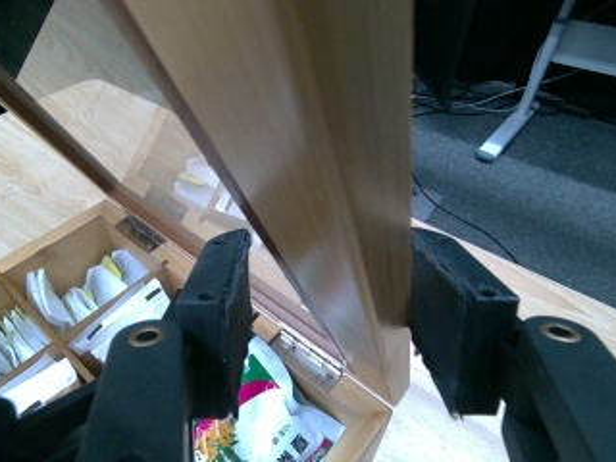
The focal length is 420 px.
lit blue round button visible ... false
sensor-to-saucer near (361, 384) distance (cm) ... no saucer visible
